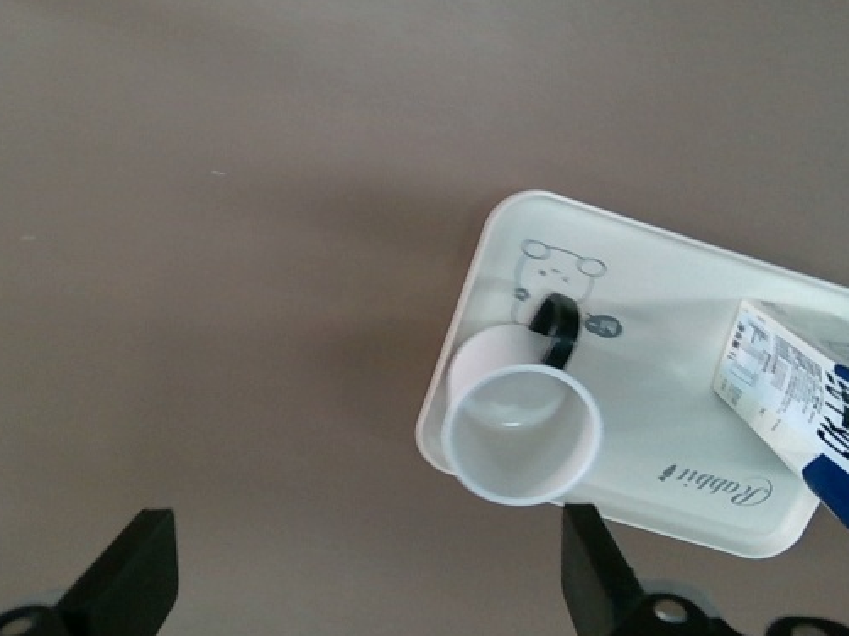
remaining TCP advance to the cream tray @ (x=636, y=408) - 311 millimetres.
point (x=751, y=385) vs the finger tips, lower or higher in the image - Higher.
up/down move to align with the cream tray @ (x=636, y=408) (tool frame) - Down by 65 millimetres.
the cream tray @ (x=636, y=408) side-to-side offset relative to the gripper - Right by 173 millimetres.
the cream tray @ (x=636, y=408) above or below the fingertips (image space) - Above.
